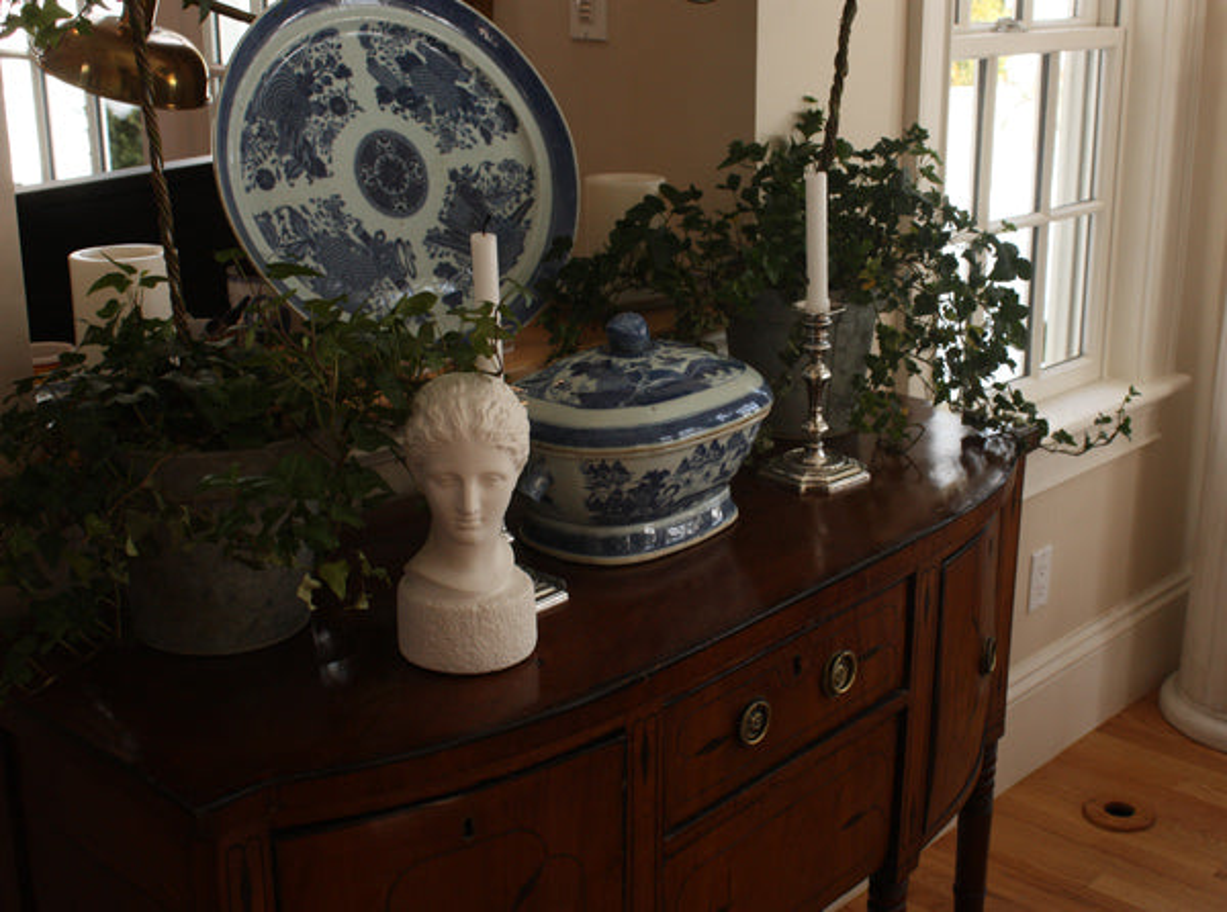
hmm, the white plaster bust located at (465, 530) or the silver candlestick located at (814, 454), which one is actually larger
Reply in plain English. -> Out of the white plaster bust located at (465, 530) and the silver candlestick located at (814, 454), the one that is bigger in person is the white plaster bust.
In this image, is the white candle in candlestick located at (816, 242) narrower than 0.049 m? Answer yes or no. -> yes
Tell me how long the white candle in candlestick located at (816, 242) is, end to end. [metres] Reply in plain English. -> The estimate for the length of the white candle in candlestick located at (816, 242) is 0.18 m.
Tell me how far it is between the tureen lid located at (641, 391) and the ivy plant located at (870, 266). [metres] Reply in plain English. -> The ivy plant located at (870, 266) lies at a distance from the tureen lid located at (641, 391) of about 0.54 m.
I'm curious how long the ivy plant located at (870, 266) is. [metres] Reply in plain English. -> At full length, the ivy plant located at (870, 266) measures close to 0.81 m.
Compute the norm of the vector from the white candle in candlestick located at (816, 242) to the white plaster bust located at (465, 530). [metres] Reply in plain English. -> The vector from the white candle in candlestick located at (816, 242) to the white plaster bust located at (465, 530) has a length of 0.71 m.
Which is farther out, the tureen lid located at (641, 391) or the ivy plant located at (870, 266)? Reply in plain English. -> Of the tureen lid located at (641, 391) and the ivy plant located at (870, 266), the one sitting further away is the ivy plant.
